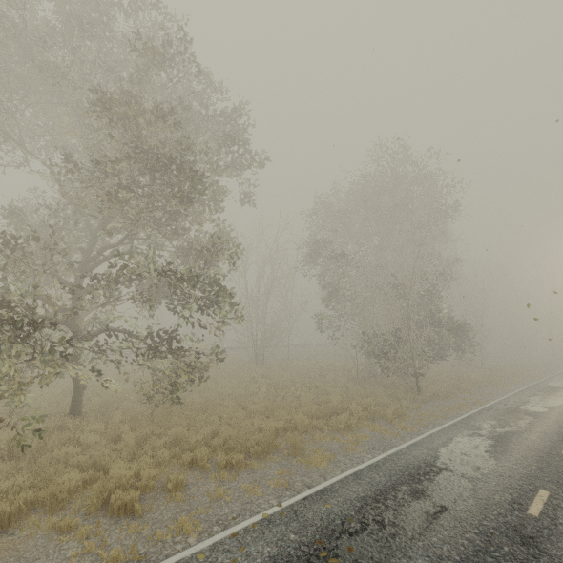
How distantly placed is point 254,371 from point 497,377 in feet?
64.7

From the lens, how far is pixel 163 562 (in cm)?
493

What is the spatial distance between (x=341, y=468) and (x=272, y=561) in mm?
4280

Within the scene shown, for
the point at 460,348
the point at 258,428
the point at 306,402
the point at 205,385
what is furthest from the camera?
the point at 460,348

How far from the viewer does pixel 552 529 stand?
19.9ft

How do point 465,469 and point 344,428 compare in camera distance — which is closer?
point 465,469

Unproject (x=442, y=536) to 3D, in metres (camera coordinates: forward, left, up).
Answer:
(5.69, -2.96, -4.70)

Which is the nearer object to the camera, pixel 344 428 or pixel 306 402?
pixel 344 428

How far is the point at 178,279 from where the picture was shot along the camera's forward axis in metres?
8.24

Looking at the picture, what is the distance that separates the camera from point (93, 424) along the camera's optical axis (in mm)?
10761

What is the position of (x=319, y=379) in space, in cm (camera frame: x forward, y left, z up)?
(2040, -249, -653)

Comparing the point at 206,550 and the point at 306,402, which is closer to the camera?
the point at 206,550

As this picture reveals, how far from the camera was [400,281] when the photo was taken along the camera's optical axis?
19.8 metres

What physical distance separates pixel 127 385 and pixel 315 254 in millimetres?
13838

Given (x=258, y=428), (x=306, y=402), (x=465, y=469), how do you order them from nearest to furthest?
(x=465, y=469) < (x=258, y=428) < (x=306, y=402)

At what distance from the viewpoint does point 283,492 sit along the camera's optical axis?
7387mm

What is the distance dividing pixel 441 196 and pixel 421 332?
9295 mm

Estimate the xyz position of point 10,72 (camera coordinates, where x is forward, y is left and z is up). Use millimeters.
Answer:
(10416, 9454, 7283)

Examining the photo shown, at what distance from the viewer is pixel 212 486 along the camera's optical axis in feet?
24.8

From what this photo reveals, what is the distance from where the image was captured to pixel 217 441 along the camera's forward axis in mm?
9718

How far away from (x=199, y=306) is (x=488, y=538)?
8841 mm

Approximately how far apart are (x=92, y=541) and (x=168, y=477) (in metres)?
2.09

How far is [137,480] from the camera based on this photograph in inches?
305
